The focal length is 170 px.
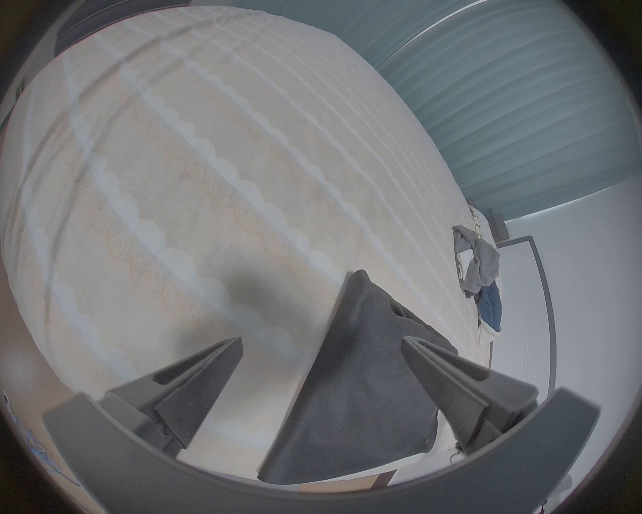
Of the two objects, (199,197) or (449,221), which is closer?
(199,197)

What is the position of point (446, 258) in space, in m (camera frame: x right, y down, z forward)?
(0.319, 0.003, 0.378)

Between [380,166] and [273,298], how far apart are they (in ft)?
0.898

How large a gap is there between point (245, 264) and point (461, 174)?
5.738ft

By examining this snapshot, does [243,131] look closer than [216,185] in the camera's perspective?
No

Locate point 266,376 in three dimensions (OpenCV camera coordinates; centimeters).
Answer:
(-3.9, 8.7, 10.8)

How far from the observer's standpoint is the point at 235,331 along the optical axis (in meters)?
0.105

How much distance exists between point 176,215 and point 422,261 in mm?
341

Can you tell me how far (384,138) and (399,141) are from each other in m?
0.106

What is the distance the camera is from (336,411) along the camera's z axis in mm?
117

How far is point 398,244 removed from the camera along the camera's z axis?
24.4cm

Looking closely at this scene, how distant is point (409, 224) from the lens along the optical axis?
0.281 m

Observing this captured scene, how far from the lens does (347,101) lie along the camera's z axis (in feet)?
0.908

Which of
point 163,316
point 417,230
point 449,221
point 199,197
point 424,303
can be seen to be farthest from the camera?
point 449,221

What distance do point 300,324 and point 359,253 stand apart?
0.101 m

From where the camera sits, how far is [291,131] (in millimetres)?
172

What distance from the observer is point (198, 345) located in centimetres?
8.9

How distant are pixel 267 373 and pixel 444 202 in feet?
2.202

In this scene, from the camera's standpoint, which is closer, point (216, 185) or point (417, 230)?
point (216, 185)

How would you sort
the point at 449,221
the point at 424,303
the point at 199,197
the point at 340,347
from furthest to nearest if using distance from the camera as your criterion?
the point at 449,221
the point at 424,303
the point at 340,347
the point at 199,197

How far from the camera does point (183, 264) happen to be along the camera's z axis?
95 millimetres

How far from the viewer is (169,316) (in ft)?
0.273

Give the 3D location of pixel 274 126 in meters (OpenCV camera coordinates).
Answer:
(-0.049, -0.144, 0.160)
